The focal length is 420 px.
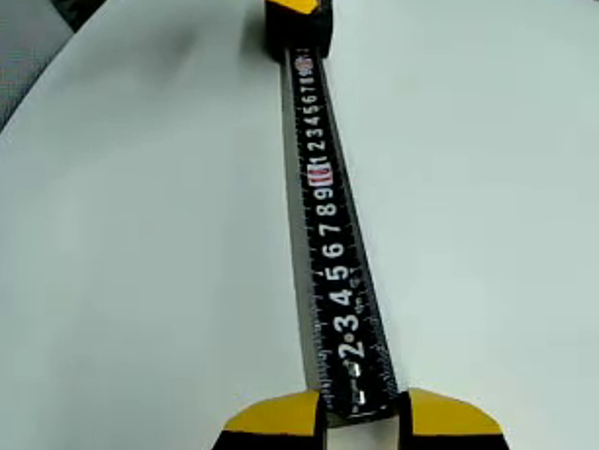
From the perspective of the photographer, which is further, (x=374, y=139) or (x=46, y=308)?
(x=374, y=139)

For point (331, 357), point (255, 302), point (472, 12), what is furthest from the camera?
point (472, 12)

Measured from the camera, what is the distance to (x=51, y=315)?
14.8 cm

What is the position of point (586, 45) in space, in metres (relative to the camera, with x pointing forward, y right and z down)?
(0.261, 0.236, -0.148)

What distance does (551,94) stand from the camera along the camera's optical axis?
214 mm

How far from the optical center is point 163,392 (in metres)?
0.13

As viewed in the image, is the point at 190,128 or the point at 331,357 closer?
the point at 331,357

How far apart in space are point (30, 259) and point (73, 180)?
2.10 inches

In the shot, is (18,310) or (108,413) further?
(18,310)

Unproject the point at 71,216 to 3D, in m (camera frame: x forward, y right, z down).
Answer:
(0.185, -0.114, -0.002)

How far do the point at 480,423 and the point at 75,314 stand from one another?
0.15 metres

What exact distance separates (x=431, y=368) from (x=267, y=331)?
0.187ft

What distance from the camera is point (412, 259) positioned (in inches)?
6.06

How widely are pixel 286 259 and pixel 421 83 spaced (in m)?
0.14

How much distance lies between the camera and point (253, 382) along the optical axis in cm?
13.0

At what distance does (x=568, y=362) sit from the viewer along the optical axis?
120mm

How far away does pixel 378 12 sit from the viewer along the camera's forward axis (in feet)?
0.97

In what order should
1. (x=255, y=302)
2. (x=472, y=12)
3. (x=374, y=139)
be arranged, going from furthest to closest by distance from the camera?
(x=472, y=12) → (x=374, y=139) → (x=255, y=302)

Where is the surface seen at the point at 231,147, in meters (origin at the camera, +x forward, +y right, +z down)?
(0.209, -0.035, -0.039)

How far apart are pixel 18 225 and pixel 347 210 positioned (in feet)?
0.56

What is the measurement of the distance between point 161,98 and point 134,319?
0.510 ft

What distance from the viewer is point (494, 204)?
0.17 m

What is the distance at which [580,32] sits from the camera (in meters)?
0.28
